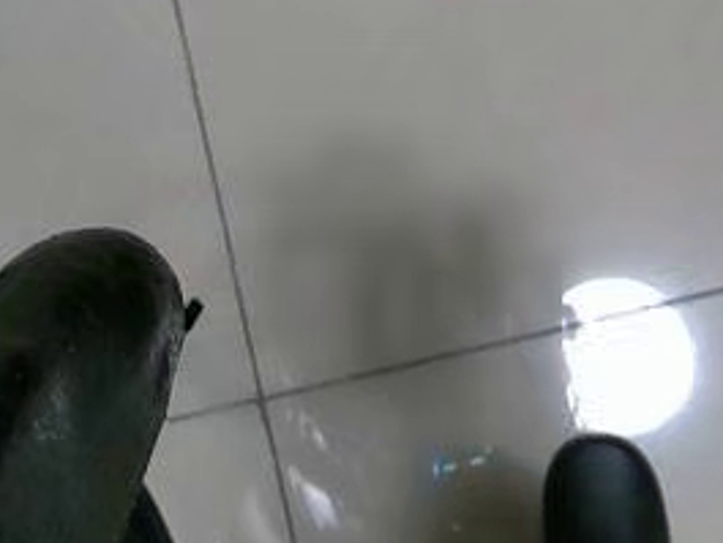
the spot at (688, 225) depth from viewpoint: 64.9 centimetres
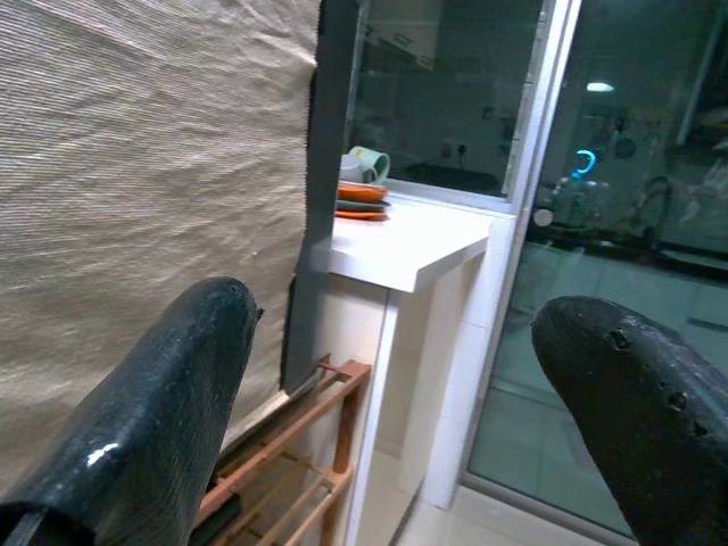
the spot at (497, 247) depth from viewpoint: 105.2 centimetres
